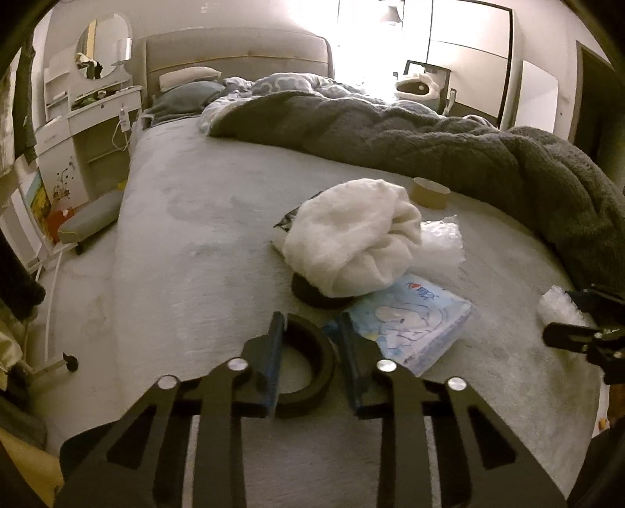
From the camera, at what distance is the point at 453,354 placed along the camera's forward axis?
111 millimetres

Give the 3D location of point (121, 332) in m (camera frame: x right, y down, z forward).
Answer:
(-0.131, 0.051, 0.122)

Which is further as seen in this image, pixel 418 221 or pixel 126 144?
pixel 126 144

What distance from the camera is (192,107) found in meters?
0.79

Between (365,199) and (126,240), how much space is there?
0.764 feet

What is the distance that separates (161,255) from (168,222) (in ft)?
0.17

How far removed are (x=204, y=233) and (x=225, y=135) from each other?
1.104 ft

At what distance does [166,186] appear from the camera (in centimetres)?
26.6

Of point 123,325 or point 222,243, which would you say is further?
point 222,243

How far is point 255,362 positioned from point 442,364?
9.7 centimetres

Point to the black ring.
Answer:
(309, 364)

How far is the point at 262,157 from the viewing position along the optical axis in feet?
1.08

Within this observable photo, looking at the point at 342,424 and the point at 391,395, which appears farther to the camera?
the point at 342,424

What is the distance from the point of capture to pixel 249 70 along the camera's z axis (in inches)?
48.26

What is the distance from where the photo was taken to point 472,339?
4.62 inches

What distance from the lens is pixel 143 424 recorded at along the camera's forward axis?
0.148 ft

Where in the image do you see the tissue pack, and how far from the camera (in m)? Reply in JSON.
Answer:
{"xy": [406, 324], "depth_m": 0.107}

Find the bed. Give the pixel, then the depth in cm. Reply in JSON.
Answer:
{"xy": [195, 219], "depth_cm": 20.4}

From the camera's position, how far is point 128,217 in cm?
23.0

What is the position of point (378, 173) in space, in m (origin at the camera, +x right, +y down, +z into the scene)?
(0.090, -0.112, 0.294)
